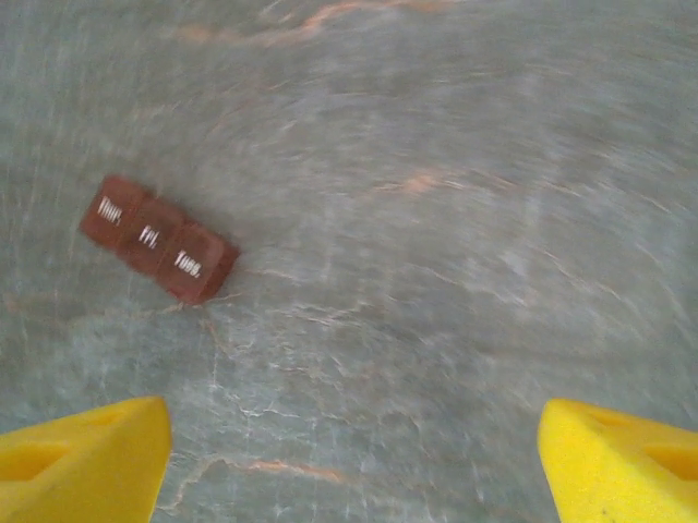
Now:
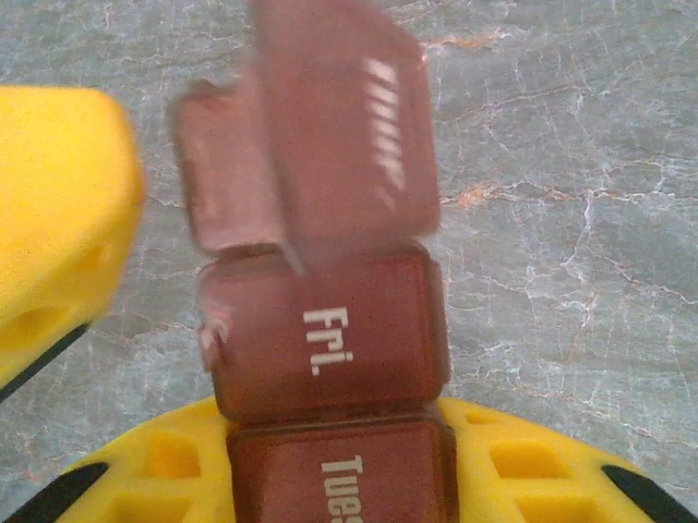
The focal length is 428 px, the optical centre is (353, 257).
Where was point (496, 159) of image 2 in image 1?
[444, 143]
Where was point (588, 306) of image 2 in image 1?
[525, 301]
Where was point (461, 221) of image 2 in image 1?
[405, 209]
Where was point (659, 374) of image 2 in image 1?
[585, 368]
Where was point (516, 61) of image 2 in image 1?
[471, 31]
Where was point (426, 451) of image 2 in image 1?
moved
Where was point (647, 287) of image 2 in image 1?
[583, 283]
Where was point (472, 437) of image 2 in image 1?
moved
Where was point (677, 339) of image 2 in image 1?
[606, 335]
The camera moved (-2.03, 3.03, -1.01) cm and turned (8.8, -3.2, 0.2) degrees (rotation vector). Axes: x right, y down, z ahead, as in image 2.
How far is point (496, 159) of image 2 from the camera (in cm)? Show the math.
Match in image 1: (444, 143)
Lens distortion: small
With the camera's turn undone = (444, 143) rotated by (-8.8, 3.2, -0.2) degrees = (466, 210)
Shift in y = 210 - 159 = 51 px
Pixels from centre = 210 - 257 = -47 px
Depth = (focal length × move down - pixels from centre × move ahead) / shift = (428 × 3.03 - (-47) × (-1.01)) / 51 = (1296.84 - 47.47) / 51 = 1249.37 / 51 = 24.5 cm
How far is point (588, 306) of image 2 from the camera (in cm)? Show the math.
Match in image 1: (525, 301)
Lens distortion: small
With the camera's turn undone = (525, 301) rotated by (-8.8, 3.2, -0.2) degrees = (559, 370)
Shift in y = 370 - 306 = 64 px
Pixels from centre = 370 - 257 = 113 px
Depth = (focal length × move down - pixels from centre × move ahead) / shift = (428 × 3.03 - 113 × (-1.01)) / 64 = (1296.84 - (-114.13)) / 64 = 1410.97 / 64 = 22.0 cm
